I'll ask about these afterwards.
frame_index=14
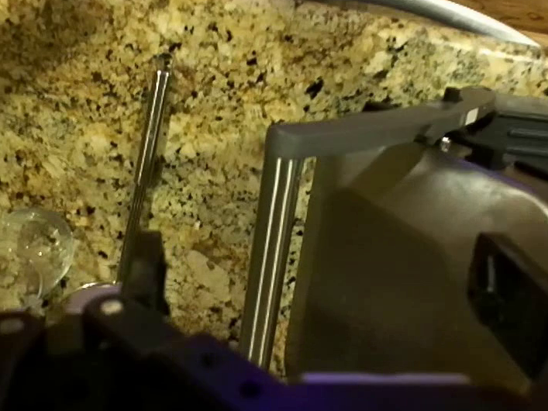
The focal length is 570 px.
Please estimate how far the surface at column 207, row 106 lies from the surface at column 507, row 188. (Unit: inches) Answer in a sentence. distance from the surface at column 207, row 106 to the surface at column 507, row 188 is roughly 12.4 inches
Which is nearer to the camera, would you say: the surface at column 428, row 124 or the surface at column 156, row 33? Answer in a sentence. Of the surface at column 428, row 124 and the surface at column 156, row 33, the camera is closer to the surface at column 428, row 124.
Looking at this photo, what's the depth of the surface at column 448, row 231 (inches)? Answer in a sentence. The distance from the camera to the surface at column 448, row 231 is 14.0 inches.
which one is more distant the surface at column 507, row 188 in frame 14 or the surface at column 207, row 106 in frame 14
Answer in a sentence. From the camera's viewpoint, the farther of the surface at column 507, row 188 in frame 14 and the surface at column 207, row 106 in frame 14 is the surface at column 207, row 106 in frame 14.
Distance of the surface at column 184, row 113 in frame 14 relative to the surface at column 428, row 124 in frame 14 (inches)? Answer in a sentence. The straight-line distance between the surface at column 428, row 124 in frame 14 and the surface at column 184, row 113 in frame 14 is 11.2 inches.
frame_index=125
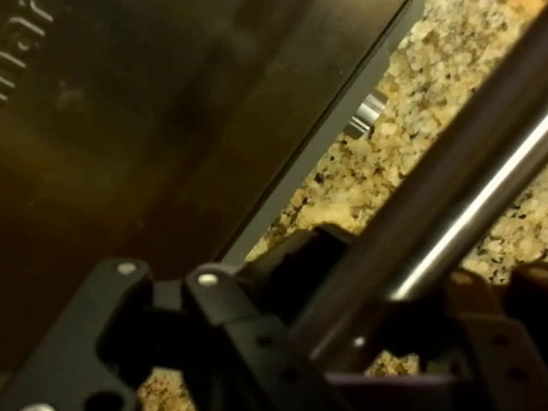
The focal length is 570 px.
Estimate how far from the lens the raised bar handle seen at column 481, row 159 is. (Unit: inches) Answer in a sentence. From the viewpoint of this photo, the raised bar handle seen at column 481, row 159 is 4.8 inches away.
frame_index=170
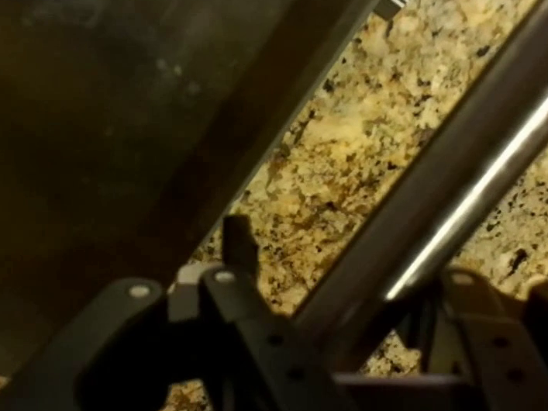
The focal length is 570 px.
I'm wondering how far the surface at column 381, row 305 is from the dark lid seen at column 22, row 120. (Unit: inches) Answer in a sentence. The straight-line distance between the dark lid seen at column 22, row 120 and the surface at column 381, row 305 is 3.8 inches.
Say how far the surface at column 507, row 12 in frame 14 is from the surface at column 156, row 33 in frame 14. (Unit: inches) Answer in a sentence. The distance separating the surface at column 507, row 12 in frame 14 and the surface at column 156, row 33 in frame 14 is roughly 46.7 inches.
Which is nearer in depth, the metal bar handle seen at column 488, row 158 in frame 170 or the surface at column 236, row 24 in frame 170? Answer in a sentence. Between the metal bar handle seen at column 488, row 158 in frame 170 and the surface at column 236, row 24 in frame 170, the lens is nearest to the metal bar handle seen at column 488, row 158 in frame 170.
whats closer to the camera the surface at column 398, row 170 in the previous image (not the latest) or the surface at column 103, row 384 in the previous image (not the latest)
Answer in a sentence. The surface at column 398, row 170 in the previous image (not the latest) and the surface at column 103, row 384 in the previous image (not the latest) differ in depth, and the closer of them is the surface at column 103, row 384 in the previous image (not the latest).
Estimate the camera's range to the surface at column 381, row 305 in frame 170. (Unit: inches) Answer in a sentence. Along the camera's viewing axis, the surface at column 381, row 305 in frame 170 is 5.1 inches out.
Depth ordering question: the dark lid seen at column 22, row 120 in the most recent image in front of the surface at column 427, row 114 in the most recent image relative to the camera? yes
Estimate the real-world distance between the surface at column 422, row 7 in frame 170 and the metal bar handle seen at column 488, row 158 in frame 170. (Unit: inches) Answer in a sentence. Going straight from the surface at column 422, row 7 in frame 170 to the metal bar handle seen at column 488, row 158 in frame 170 covers 8.8 inches.
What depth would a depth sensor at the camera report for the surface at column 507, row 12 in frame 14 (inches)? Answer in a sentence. The distance between the lens and the surface at column 507, row 12 in frame 14 is 57.5 inches.
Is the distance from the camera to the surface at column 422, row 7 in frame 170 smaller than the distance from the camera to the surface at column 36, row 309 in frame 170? no
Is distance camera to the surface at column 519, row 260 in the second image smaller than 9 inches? no
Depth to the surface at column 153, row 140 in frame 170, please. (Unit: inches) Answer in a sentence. Seen from the camera, the surface at column 153, row 140 in frame 170 lies at a depth of 5.9 inches.
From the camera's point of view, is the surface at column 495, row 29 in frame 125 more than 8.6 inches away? yes
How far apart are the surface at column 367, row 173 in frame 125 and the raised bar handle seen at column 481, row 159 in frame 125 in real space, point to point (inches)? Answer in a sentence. Between the surface at column 367, row 173 in frame 125 and the raised bar handle seen at column 481, row 159 in frame 125, the distance is 10.5 inches.
